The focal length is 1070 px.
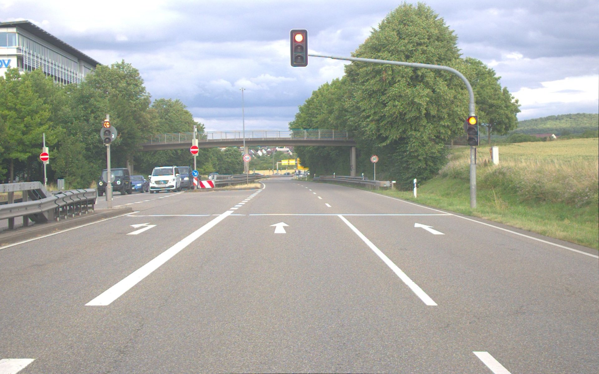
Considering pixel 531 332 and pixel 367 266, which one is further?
pixel 367 266

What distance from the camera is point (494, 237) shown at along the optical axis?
918 inches

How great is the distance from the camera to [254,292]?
12995mm

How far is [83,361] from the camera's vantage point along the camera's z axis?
8.38 metres

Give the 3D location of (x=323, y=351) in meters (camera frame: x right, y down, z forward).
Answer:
(0.21, 1.37, 8.75)

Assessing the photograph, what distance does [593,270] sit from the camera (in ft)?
52.4

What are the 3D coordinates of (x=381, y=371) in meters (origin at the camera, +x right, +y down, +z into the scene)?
(0.63, 1.41, 8.00)

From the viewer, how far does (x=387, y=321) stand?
34.7ft

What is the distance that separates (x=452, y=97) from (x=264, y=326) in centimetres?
6651

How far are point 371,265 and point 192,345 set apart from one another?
7.65 m

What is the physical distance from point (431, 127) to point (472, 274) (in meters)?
60.9

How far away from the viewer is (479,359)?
8577 mm

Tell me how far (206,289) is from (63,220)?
15.6 m

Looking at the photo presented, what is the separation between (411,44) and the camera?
251 ft

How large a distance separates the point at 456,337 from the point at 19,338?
390 cm

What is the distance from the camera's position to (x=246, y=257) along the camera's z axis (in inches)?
699

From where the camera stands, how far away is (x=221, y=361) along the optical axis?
27.2ft

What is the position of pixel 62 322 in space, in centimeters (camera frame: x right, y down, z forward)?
(-229, 135, 1043)

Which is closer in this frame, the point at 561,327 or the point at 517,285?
the point at 561,327

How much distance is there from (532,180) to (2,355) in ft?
126

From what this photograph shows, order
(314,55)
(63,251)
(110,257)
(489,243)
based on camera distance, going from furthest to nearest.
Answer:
(314,55) > (489,243) > (63,251) > (110,257)

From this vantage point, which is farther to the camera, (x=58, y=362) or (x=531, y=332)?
(x=531, y=332)

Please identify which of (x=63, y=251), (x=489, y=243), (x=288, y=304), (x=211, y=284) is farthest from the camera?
(x=489, y=243)
